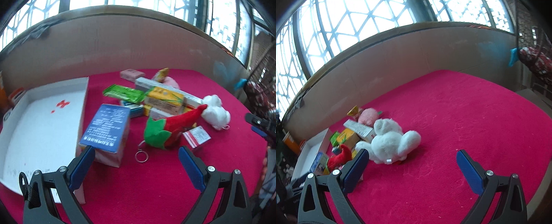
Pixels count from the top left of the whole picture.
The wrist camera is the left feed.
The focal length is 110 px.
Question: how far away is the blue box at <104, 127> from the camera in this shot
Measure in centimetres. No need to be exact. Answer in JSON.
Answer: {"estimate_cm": 13}

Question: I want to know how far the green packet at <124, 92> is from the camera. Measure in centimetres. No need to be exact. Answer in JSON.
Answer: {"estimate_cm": 22}

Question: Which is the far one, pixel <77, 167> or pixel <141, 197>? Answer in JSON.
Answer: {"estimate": "pixel <141, 197>"}

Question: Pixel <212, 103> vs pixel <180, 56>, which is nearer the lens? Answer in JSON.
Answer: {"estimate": "pixel <212, 103>"}

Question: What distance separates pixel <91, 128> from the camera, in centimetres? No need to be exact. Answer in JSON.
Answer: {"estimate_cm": 12}

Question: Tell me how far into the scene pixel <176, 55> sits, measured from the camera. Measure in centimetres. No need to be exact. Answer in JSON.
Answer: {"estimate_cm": 45}

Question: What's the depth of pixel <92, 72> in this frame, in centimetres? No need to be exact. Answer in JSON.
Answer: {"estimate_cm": 37}

